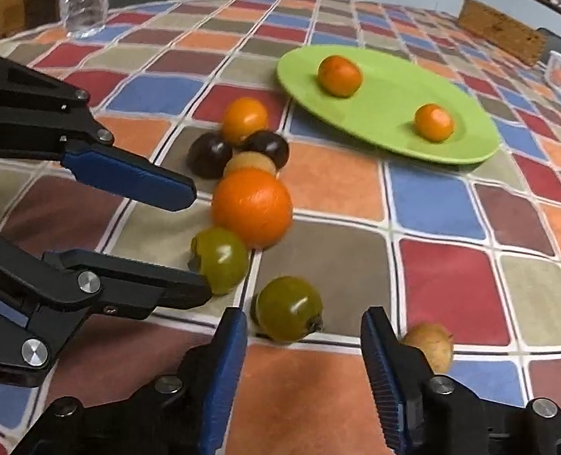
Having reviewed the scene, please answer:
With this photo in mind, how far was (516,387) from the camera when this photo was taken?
14.4 centimetres

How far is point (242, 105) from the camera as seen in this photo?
0.231 metres

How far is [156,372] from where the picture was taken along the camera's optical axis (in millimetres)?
133

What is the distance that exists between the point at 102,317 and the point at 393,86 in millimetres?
342

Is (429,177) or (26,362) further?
(429,177)

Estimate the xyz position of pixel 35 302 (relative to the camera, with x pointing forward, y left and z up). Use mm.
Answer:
(81, 67, -21)

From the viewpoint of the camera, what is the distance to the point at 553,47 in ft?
2.862

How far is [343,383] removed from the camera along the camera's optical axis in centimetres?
14.1

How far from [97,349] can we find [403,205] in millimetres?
193

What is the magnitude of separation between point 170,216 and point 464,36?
0.898 m

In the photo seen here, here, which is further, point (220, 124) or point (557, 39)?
point (557, 39)

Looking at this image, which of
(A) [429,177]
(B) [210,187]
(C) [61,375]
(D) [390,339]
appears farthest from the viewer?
(A) [429,177]

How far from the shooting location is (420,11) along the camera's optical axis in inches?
33.36

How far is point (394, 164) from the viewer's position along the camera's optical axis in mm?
255

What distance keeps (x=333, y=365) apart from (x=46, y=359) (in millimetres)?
113

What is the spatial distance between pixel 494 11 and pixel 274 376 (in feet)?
3.412

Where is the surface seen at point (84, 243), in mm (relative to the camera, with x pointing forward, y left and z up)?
(169, 102, -9)

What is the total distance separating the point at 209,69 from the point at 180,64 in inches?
1.24

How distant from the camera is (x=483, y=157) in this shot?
0.250 meters

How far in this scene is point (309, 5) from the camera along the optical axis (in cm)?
60.3

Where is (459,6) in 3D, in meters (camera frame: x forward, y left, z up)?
(1.586, -1.000, 1.257)

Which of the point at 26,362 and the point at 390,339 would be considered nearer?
the point at 26,362

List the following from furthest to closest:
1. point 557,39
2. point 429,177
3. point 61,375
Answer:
point 557,39
point 429,177
point 61,375
